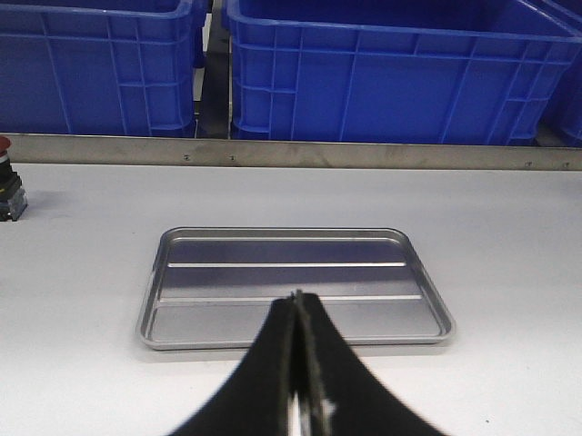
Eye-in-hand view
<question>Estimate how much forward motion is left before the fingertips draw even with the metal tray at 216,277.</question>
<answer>That'd be 24.4 centimetres.</answer>
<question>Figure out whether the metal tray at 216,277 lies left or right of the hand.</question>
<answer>left</answer>
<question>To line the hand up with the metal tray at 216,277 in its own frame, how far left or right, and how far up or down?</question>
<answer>Move the gripper 6.7 centimetres left and 12.2 centimetres down.</answer>
